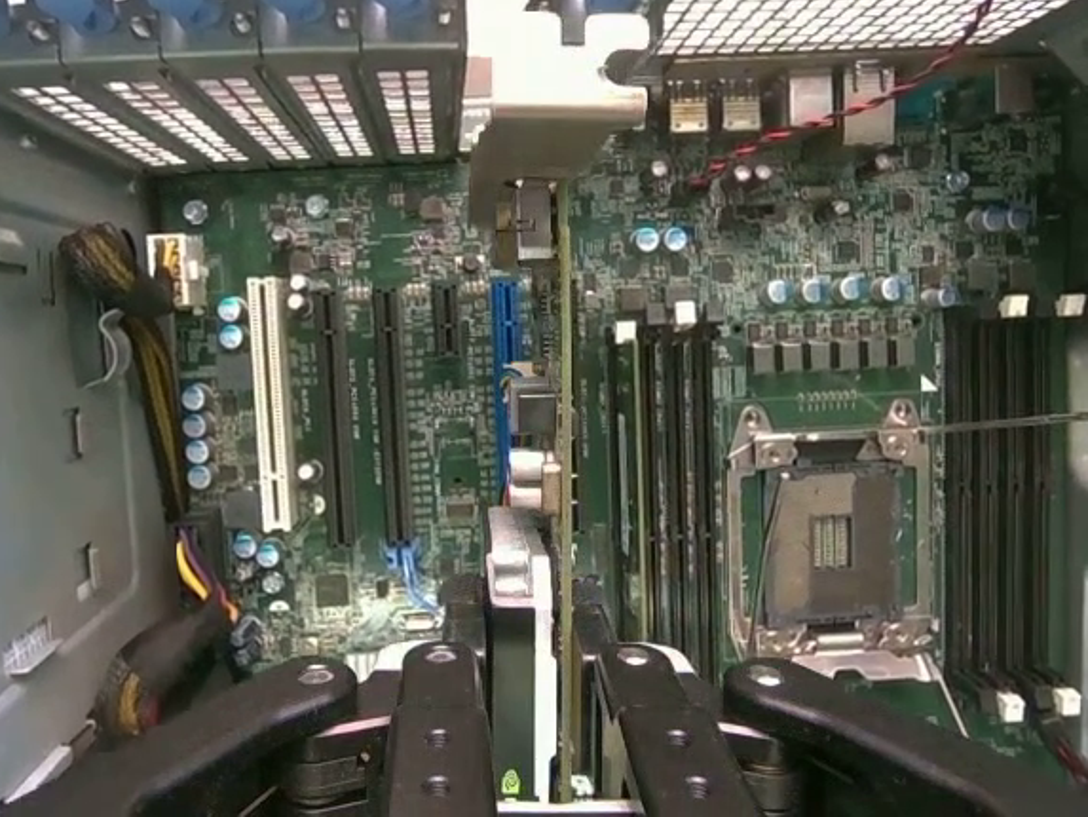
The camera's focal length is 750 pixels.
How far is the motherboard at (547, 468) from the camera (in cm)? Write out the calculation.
Real size: about 31.1 cm
Edges: (194, 508), (1049, 413)
Size in the image = sqrt((1049 - 194)^2 + (508 - 413)^2) = 860 px
Distance = focal length * real size / size in the image = 750 * 31.1 / 860 = 27.1 cm
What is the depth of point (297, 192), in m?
0.259
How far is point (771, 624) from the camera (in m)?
0.272
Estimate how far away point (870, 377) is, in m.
0.270
